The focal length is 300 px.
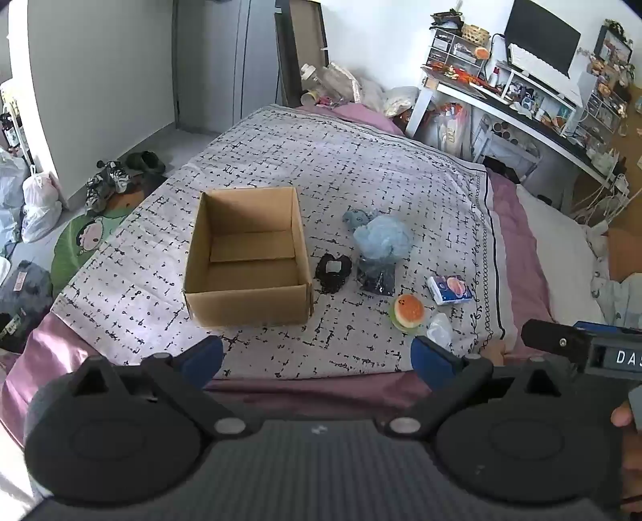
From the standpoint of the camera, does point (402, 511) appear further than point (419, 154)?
No

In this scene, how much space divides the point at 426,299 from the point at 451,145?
92.6 centimetres

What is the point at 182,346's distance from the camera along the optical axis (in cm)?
36.7

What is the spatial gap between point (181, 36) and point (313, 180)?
4.823 feet

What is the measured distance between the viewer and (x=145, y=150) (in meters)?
1.428

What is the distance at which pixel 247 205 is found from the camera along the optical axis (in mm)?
467

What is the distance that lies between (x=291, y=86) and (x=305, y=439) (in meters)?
1.148

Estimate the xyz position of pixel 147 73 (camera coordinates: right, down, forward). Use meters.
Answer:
(-0.933, -1.064, 1.178)

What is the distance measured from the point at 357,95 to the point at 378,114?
0.107 metres

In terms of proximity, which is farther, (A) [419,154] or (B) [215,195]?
(A) [419,154]

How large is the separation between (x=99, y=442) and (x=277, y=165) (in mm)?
679

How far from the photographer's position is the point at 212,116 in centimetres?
153.9

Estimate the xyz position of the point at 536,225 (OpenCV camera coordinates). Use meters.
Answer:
(0.639, -0.123, 0.696)

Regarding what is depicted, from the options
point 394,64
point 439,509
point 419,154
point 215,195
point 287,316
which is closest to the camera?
point 439,509

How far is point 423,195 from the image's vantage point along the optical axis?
65.1cm

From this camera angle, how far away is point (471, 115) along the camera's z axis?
3.522 feet

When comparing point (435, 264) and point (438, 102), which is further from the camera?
point (438, 102)

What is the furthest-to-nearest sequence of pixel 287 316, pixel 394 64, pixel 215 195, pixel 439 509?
pixel 394 64
pixel 215 195
pixel 287 316
pixel 439 509

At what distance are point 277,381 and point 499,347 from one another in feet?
1.129

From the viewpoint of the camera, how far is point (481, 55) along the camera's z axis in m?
0.792

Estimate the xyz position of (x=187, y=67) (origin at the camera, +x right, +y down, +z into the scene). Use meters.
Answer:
(-0.761, -1.172, 1.332)

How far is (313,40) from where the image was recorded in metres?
1.016

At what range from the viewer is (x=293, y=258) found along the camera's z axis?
480 mm
